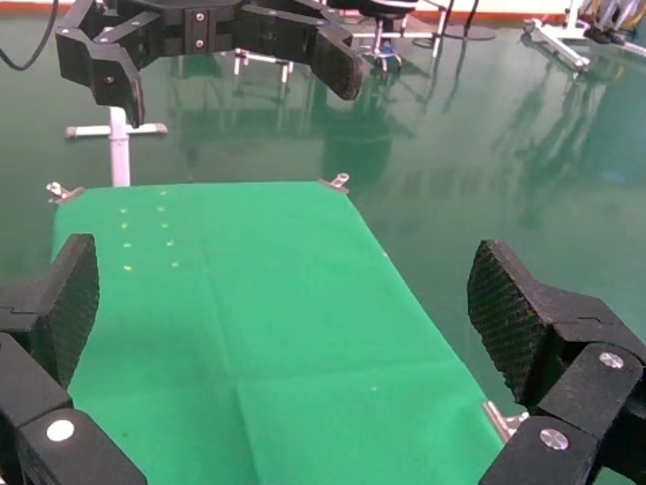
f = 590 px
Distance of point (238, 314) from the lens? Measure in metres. 0.888
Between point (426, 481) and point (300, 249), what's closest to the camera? point (426, 481)
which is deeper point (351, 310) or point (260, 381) point (351, 310)
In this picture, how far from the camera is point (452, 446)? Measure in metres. 0.726
